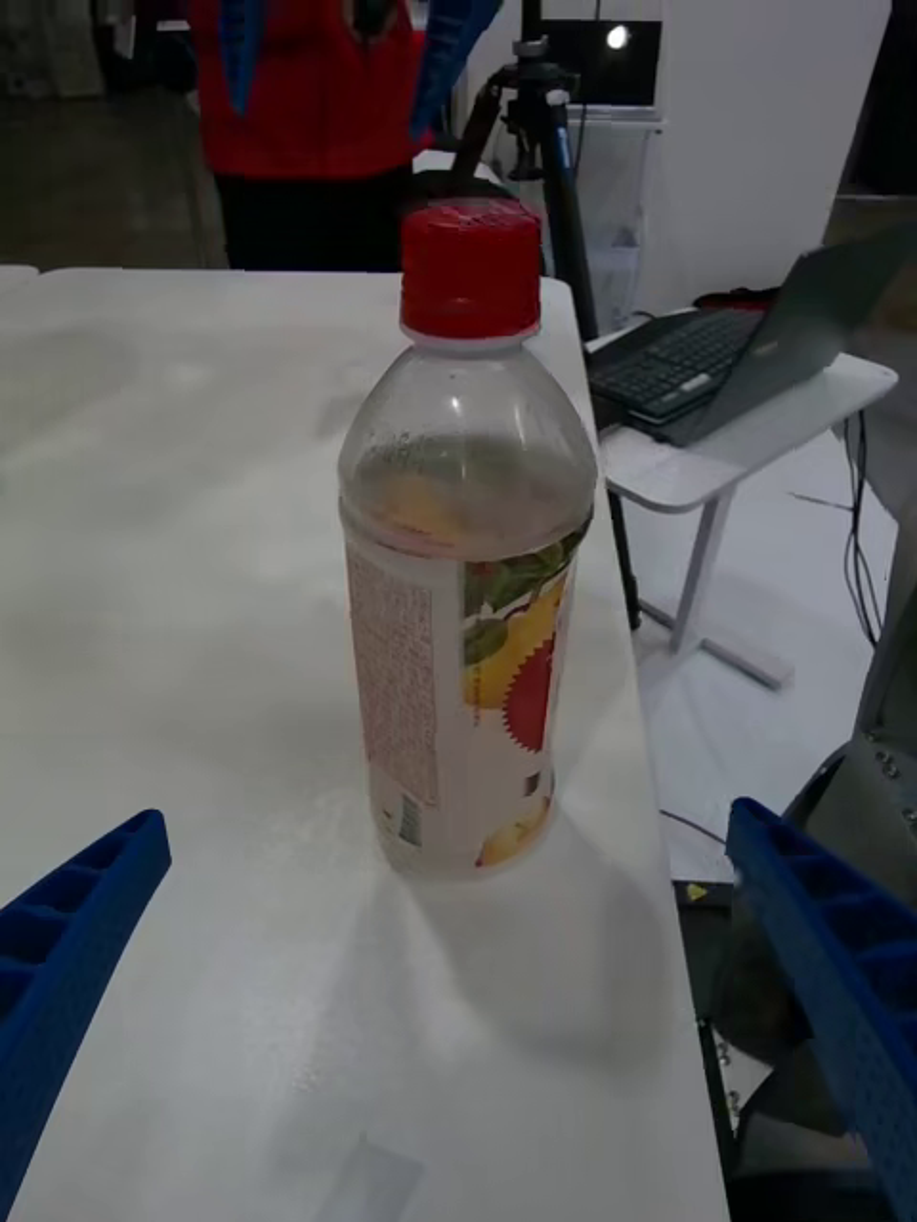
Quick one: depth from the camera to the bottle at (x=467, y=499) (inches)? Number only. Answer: 6.6
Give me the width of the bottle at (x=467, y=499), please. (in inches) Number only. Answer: 2.3
